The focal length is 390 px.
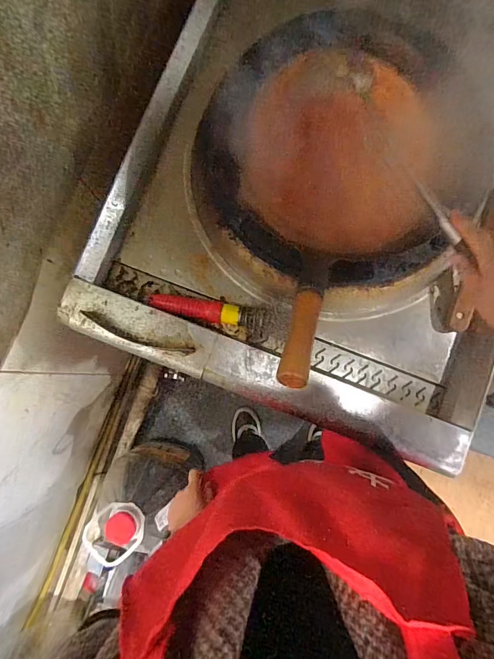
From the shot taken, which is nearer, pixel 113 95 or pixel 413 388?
pixel 413 388

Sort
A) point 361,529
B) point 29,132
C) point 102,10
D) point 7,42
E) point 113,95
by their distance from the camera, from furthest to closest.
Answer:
point 113,95 → point 102,10 → point 29,132 → point 7,42 → point 361,529

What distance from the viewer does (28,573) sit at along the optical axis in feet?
3.994

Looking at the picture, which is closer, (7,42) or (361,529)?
(361,529)

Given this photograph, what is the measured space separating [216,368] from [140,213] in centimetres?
32.2

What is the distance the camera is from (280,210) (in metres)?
0.607

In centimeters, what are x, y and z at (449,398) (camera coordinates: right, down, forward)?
(34.0, 11.6, 65.8)

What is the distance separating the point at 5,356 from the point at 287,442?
992 mm

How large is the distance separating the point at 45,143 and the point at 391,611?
0.748 meters

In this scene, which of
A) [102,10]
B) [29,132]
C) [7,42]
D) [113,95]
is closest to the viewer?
[7,42]

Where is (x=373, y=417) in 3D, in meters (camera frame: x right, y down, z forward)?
(0.205, 0.142, 0.635)

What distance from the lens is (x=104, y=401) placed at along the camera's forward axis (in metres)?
1.328

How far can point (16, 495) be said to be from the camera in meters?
0.979

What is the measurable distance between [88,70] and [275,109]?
355mm

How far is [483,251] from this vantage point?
0.425 meters

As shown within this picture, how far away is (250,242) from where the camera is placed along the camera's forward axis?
640 millimetres

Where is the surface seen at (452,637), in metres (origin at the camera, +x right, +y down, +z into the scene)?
(0.102, 0.153, 0.195)

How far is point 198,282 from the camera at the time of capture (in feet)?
2.318

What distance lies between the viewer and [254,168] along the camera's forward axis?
2.000 feet

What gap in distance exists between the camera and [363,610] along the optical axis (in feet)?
0.708

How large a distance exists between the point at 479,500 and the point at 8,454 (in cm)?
150.5

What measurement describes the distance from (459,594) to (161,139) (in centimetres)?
75.9

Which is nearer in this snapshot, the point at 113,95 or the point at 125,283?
the point at 125,283
